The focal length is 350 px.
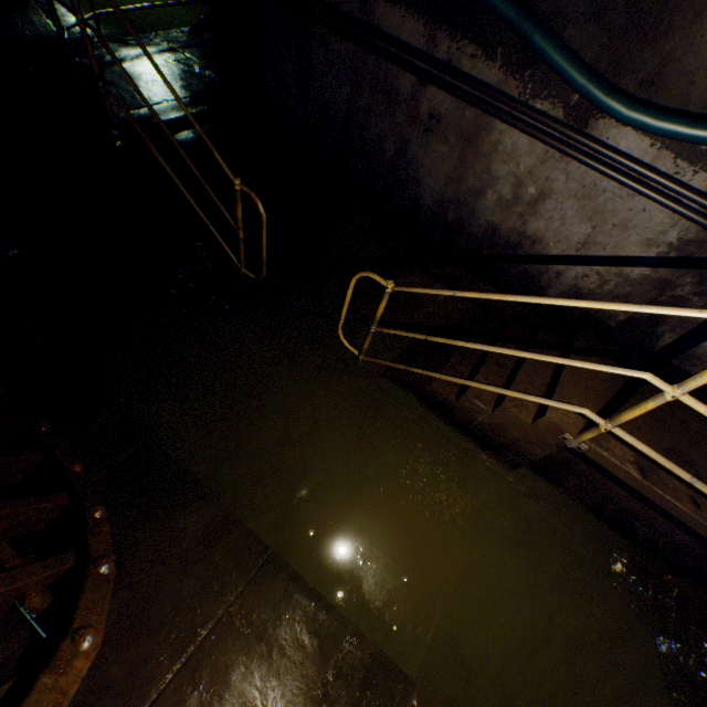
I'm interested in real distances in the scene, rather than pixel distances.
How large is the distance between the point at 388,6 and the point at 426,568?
4.39 m

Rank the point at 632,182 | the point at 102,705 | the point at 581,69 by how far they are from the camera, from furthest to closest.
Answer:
1. the point at 632,182
2. the point at 581,69
3. the point at 102,705

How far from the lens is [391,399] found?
349 cm

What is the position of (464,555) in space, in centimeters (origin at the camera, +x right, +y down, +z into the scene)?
(89, 162, 284)

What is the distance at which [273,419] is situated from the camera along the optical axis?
3141 mm

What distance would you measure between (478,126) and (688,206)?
1.62 metres

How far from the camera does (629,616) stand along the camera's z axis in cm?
284

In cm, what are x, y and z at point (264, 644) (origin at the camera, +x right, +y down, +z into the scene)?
(-55, 179, 218)

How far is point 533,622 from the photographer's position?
268 centimetres

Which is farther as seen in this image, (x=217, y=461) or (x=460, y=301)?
(x=460, y=301)

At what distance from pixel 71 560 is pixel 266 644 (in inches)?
57.4

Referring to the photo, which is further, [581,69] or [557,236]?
[557,236]

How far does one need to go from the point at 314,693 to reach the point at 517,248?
12.2 feet

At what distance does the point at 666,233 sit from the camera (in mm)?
2627

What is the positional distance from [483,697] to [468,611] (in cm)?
47

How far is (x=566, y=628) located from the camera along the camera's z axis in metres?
2.71

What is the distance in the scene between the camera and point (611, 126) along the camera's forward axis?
2443 millimetres

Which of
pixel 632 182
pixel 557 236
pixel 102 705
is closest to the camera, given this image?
pixel 102 705

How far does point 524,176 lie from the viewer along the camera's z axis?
2945 mm

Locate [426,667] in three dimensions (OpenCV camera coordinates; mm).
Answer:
(499, 2134, 2400)

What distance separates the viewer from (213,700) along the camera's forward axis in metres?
1.96

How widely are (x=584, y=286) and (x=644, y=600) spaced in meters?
2.58
